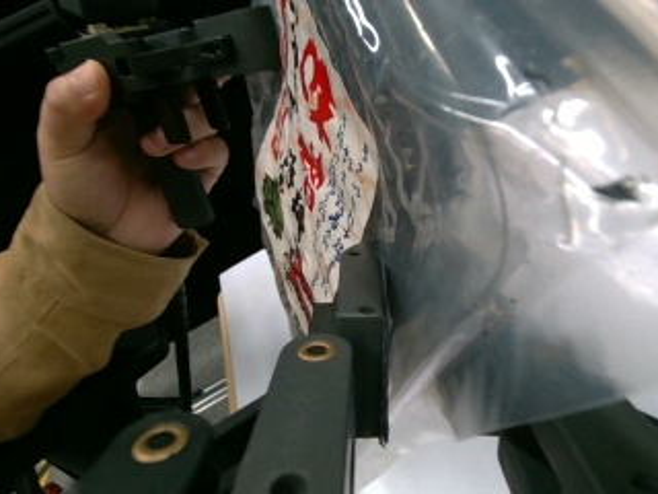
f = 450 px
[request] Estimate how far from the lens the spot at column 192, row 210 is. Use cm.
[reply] about 27.5 cm
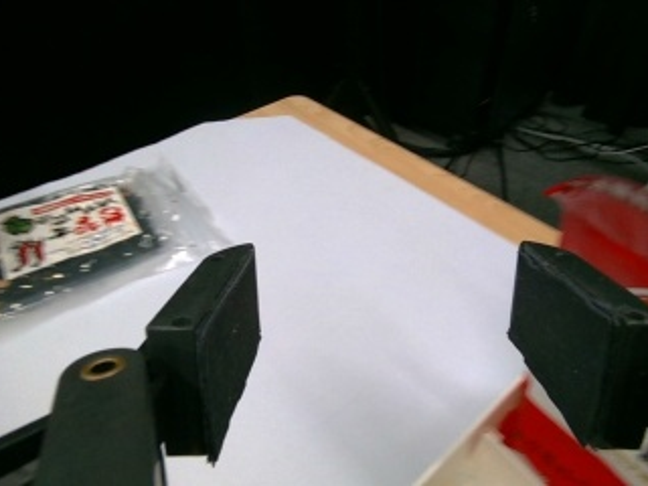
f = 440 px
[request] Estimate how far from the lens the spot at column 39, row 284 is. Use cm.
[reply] about 41.6 cm
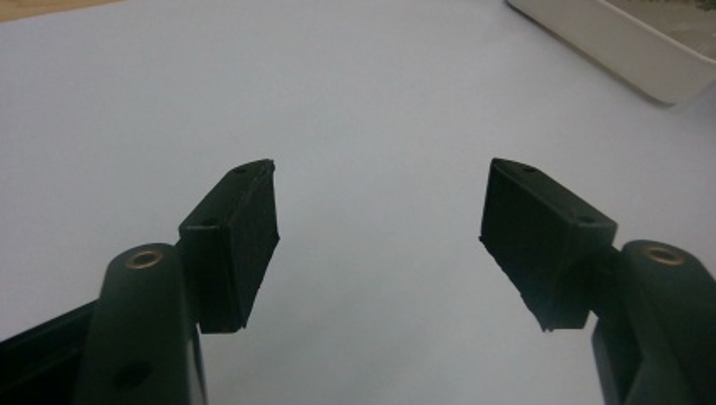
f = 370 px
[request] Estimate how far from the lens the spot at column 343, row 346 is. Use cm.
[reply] about 17.7 cm
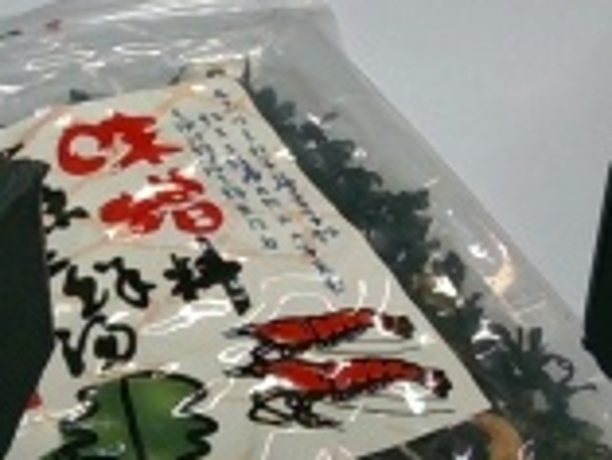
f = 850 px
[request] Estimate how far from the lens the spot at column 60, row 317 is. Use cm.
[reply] about 16.8 cm
